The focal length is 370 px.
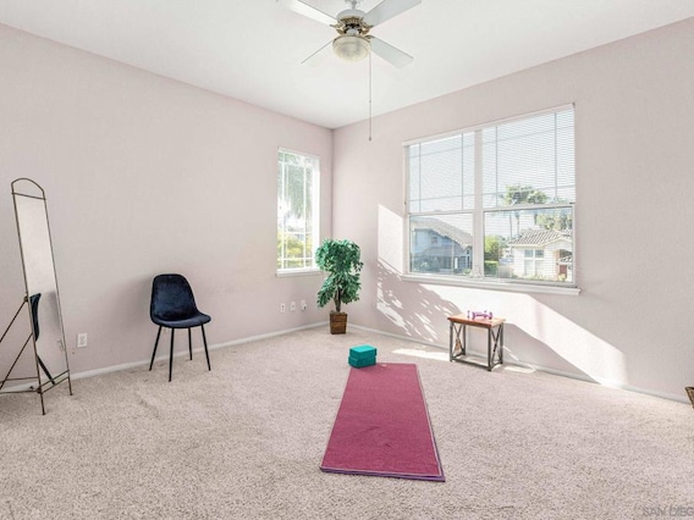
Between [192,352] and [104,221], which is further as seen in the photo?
[192,352]

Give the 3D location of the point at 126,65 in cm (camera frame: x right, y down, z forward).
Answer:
(-216, -191, 357)

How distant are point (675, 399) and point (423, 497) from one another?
2.55m

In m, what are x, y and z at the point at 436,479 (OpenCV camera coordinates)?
(0.48, 1.16, 1.94)

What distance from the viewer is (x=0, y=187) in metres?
2.93

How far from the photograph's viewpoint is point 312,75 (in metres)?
3.80

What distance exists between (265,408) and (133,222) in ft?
7.56

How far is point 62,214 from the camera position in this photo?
3236 millimetres

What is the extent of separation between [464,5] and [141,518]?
3688 millimetres

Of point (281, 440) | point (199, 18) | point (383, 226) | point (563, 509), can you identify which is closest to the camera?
point (563, 509)

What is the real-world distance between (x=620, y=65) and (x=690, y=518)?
3.33 m

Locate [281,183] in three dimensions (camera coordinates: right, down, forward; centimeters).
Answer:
(-90, -106, 505)

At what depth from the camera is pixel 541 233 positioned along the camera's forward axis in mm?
3705

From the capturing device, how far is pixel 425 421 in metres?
2.60

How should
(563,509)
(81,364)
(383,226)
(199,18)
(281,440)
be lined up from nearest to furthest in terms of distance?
(563,509) < (281,440) < (199,18) < (81,364) < (383,226)

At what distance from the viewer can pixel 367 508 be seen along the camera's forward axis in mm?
1728

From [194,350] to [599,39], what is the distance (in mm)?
4978

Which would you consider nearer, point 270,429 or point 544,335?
point 270,429

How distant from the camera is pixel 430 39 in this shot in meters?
3.14

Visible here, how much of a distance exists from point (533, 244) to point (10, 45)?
498 cm

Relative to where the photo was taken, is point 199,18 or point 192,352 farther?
point 192,352

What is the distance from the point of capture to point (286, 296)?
5066 millimetres

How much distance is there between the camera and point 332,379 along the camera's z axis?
3.42m
